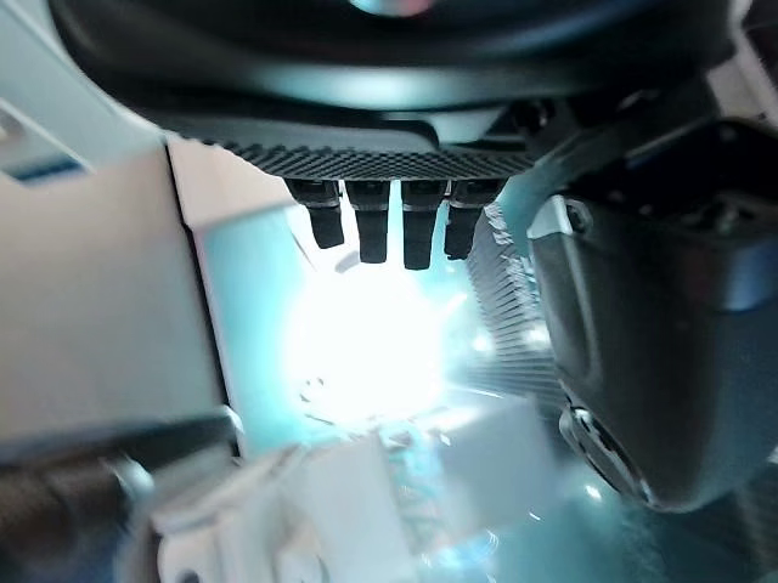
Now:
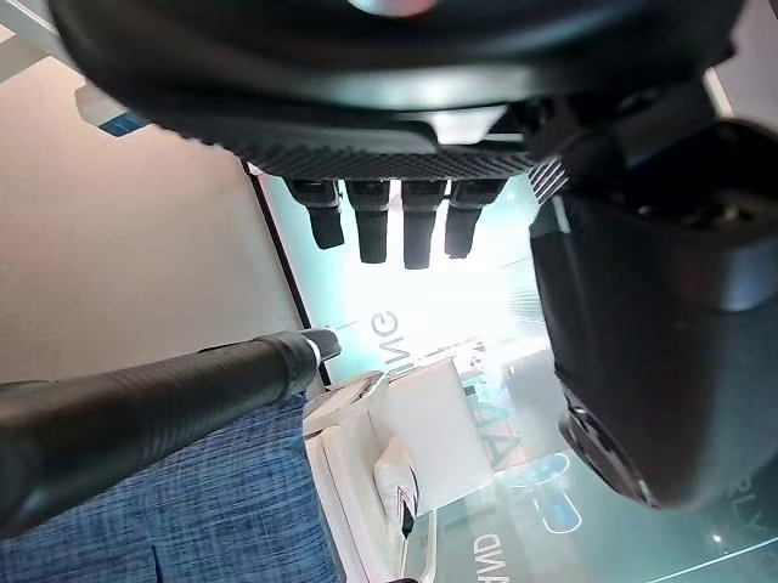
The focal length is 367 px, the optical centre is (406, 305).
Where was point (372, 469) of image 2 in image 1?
[274, 561]
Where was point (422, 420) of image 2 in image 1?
[342, 501]
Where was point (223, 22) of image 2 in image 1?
on the gripper
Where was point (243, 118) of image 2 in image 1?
on the gripper
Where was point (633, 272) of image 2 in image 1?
on the gripper
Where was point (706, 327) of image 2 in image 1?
on the gripper
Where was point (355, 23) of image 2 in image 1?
on the gripper
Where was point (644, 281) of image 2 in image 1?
on the gripper
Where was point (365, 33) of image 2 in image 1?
on the gripper
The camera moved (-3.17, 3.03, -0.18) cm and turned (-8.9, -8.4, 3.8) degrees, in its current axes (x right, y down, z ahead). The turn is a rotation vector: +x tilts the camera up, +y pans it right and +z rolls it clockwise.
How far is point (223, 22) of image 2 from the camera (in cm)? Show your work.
In image 1: it moves with the camera, so can't triangulate
Depth ≈ 4.4 cm
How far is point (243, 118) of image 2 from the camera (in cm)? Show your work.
In image 1: it moves with the camera, so can't triangulate
Depth ≈ 5.4 cm
